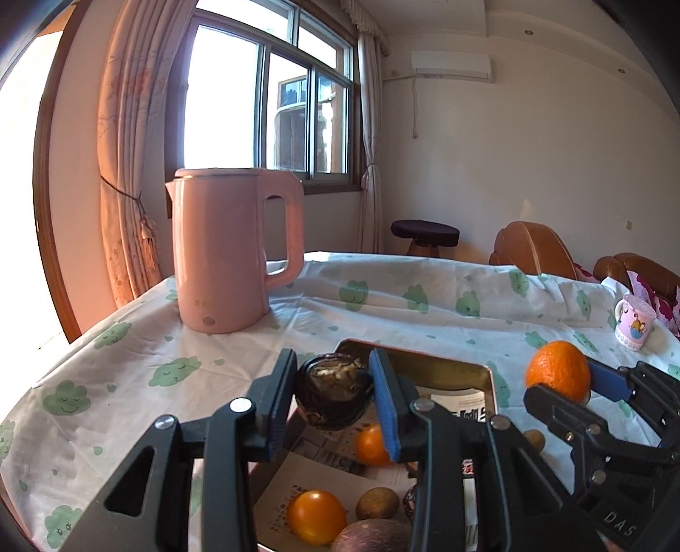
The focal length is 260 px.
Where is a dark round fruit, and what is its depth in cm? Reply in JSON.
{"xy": [333, 397], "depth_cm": 10.1}
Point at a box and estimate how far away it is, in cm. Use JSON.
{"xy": [446, 374], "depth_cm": 22.4}
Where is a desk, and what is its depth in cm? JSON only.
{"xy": [127, 370], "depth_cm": 22.7}
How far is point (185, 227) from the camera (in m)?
0.278
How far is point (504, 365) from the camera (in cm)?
26.0
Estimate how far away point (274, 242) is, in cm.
147.7
